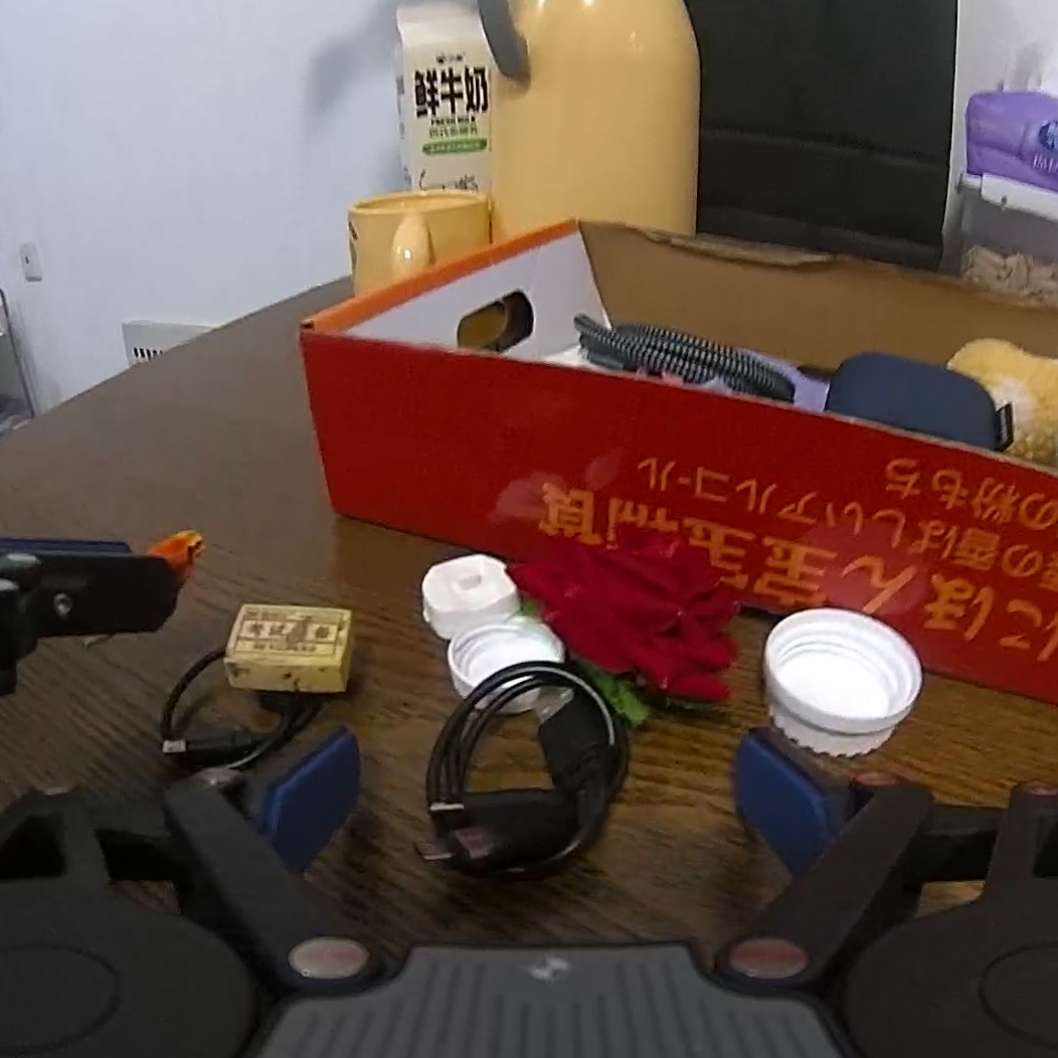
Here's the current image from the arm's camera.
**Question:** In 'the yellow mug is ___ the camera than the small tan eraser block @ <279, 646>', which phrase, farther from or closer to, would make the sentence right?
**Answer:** Farther from.

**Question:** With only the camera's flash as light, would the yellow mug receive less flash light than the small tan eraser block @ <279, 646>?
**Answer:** Yes.

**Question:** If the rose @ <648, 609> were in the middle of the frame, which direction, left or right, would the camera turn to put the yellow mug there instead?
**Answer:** Left.

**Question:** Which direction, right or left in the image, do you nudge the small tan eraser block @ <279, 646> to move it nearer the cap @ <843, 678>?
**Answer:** Right.

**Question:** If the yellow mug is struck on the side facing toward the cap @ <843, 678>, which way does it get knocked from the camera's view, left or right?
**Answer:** Left.

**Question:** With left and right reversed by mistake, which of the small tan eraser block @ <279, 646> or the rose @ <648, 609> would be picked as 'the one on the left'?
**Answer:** The rose.

